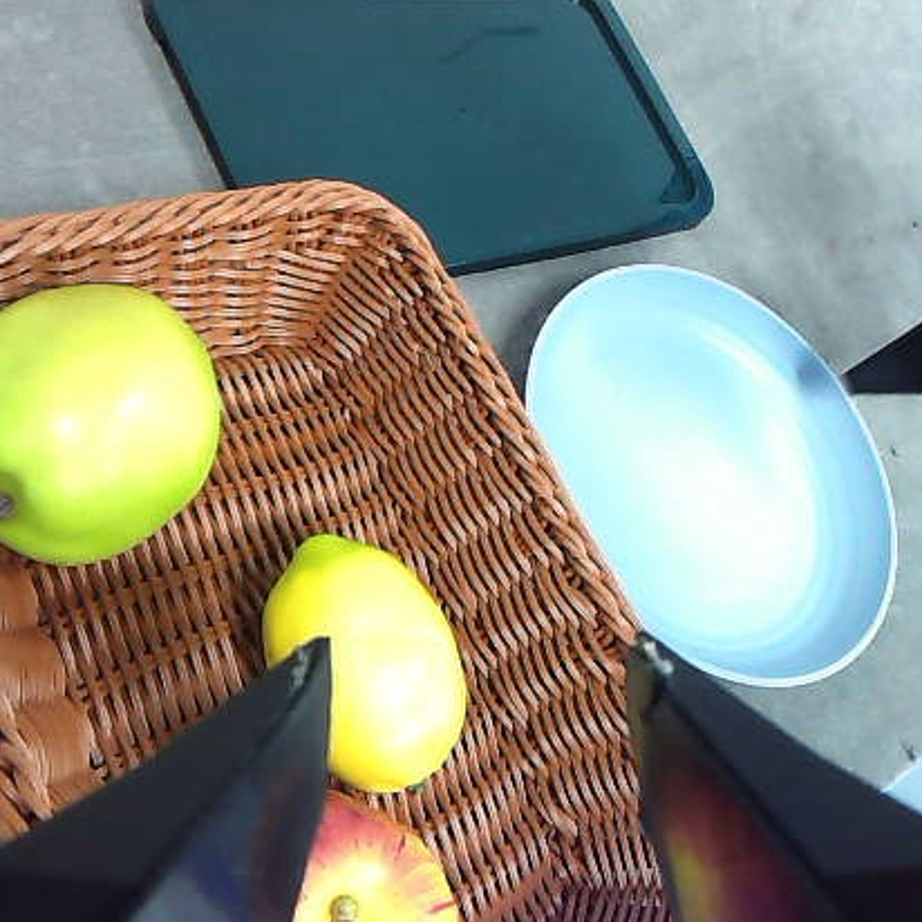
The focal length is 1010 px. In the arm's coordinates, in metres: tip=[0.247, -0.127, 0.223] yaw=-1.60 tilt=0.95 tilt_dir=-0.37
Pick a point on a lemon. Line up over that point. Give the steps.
Lemon: pixel (399, 681)
Where the gripper would land: (172, 885)
Error right in the image ~ 0.046 m
Error up in the image ~ 0.049 m
Image right, in the arm's axes = (cos(yaw), sin(yaw)) = (cos(-1.60), sin(-1.60)) = (-0.029, -1.000)
Image up, in the arm's axes = (-sin(yaw), cos(yaw)) = (1.000, -0.029)
Move = error right * image right + error up * image up = 0.046 * (-0.029, -1.000) + 0.049 * (1.000, -0.029) = (0.048, -0.047) m
Target = tip + move = (0.247, -0.127) + (0.048, -0.047) = (0.295, -0.174) m
Distance to move = sqrt(0.048**2 + (-0.047)**2) = 0.067 m
Already lined up (within 0.02 m)? 0.067 >= 0.02, so no
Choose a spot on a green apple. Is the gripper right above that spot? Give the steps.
Green apple: pixel (79, 406)
Where the gripper would land: (172, 885)
Error right in the image ~ -0.055 m
Error up in the image ~ 0.103 m
Image right, in the arm's axes = (cos(yaw), sin(yaw)) = (cos(-1.60), sin(-1.60)) = (-0.029, -1.000)
Image up, in the arm's axes = (-sin(yaw), cos(yaw)) = (1.000, -0.029)
Move = error right * image right + error up * image up = -0.055 * (-0.029, -1.000) + 0.103 * (1.000, -0.029) = (0.105, 0.052) m
Target = tip + move = (0.247, -0.127) + (0.105, 0.052) = (0.352, -0.075) m
Distance to move = sqrt(0.105**2 + 0.052**2) = 0.117 m
Lined up (within 0.02 m)? 0.117 >= 0.02, so no
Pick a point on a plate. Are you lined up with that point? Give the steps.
Plate: pixel (712, 446)
Where the gripper would land: (172, 885)
Error right in the image ~ 0.225 m
Error up in the image ~ 0.209 m
Image right, in the arm's axes = (cos(yaw), sin(yaw)) = (cos(-1.60), sin(-1.60)) = (-0.029, -1.000)
Image up, in the arm's axes = (-sin(yaw), cos(yaw)) = (1.000, -0.029)
Move = error right * image right + error up * image up = 0.225 * (-0.029, -1.000) + 0.209 * (1.000, -0.029) = (0.202, -0.231) m
Target = tip + move = (0.247, -0.127) + (0.202, -0.231) = (0.449, -0.358) m
Distance to move = sqrt(0.202**2 + (-0.231)**2) = 0.307 m
Lined up (within 0.02 m)? 0.307 >= 0.02, so no
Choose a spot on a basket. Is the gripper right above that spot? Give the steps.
Basket: pixel (379, 428)
Where the gripper would land: (172, 885)
Error right in the image ~ 0.048 m
Error up in the image ~ 0.161 m
Image right, in the arm's axes = (cos(yaw), sin(yaw)) = (cos(-1.60), sin(-1.60)) = (-0.029, -1.000)
Image up, in the arm's axes = (-sin(yaw), cos(yaw)) = (1.000, -0.029)
Move = error right * image right + error up * image up = 0.048 * (-0.029, -1.000) + 0.161 * (1.000, -0.029) = (0.160, -0.053) m
Target = tip + move = (0.247, -0.127) + (0.160, -0.053) = (0.407, -0.180) m
Distance to move = sqrt(0.160**2 + (-0.053)**2) = 0.169 m
Lined up (within 0.02 m)? 0.169 >= 0.02, so no
